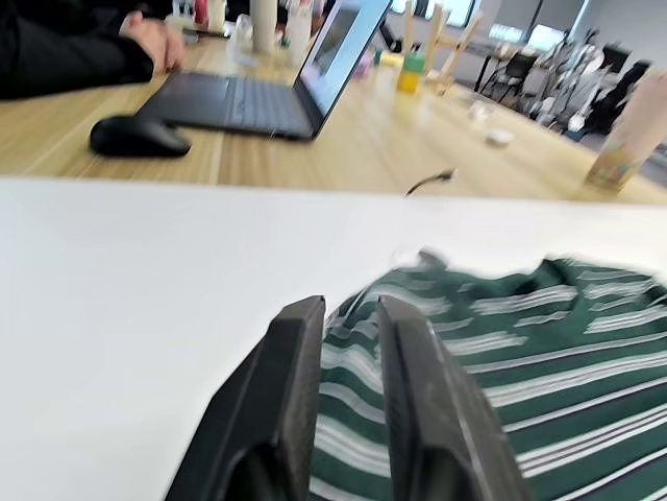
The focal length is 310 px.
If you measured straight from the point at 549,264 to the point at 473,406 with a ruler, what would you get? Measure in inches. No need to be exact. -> ~11 inches.
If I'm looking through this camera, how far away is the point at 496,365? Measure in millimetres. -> ~197 millimetres.
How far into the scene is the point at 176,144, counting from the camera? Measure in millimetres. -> ~354 millimetres.
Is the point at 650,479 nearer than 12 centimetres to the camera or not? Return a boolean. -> False
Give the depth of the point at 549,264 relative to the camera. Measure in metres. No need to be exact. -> ~0.28 metres.
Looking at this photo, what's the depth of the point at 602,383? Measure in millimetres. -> ~201 millimetres.
